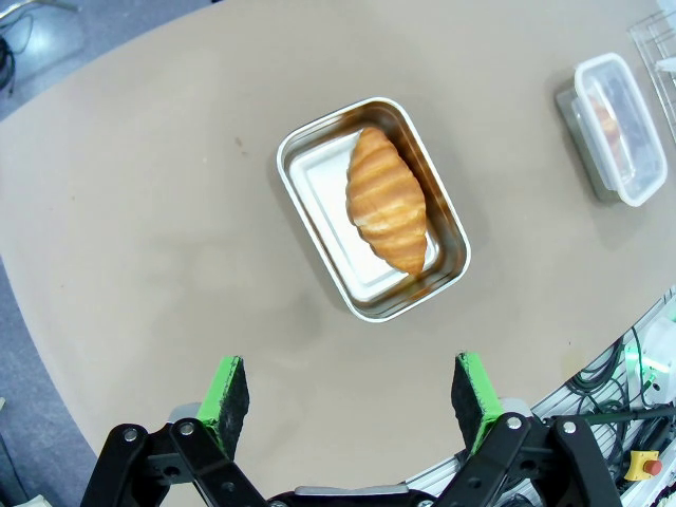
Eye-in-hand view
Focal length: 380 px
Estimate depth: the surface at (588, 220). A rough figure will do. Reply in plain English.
17 inches, roughly.
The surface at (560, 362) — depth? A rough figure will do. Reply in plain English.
17 inches or so.
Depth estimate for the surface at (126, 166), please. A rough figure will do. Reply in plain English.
It's roughly 14 inches from the lens.
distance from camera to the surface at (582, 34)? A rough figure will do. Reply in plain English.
About 16 inches from the camera.
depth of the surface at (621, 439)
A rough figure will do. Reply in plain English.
That's 23 inches.
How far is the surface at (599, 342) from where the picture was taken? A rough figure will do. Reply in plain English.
I'd say 17 inches.
